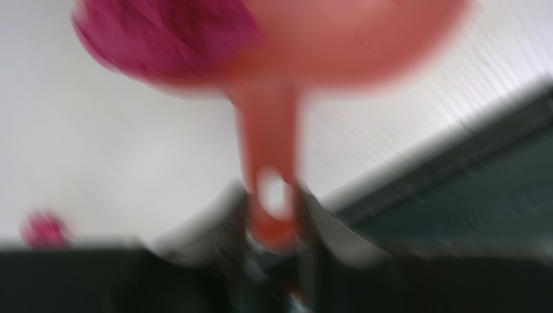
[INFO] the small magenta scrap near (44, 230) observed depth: 31 cm
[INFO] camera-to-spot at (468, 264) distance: 3 cm
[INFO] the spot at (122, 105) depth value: 21 cm
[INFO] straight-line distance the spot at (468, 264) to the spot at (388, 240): 27 cm
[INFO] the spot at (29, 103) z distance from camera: 21 cm
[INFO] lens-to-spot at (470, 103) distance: 18 cm
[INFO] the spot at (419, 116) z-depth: 19 cm
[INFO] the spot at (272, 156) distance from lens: 12 cm
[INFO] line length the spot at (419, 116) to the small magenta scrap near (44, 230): 39 cm
